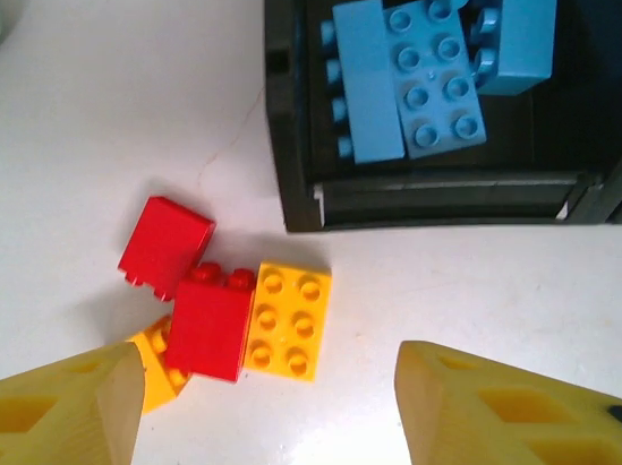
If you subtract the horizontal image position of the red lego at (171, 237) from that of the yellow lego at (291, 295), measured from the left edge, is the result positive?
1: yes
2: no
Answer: 1
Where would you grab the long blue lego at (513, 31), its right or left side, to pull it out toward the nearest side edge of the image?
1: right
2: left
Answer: 1
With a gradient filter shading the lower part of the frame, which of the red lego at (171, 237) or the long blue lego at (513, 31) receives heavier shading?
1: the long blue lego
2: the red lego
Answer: 2
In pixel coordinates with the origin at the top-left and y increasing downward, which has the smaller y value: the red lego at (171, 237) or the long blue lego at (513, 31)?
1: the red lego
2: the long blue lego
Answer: 2
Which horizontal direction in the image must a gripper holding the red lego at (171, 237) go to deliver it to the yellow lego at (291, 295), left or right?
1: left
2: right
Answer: 2
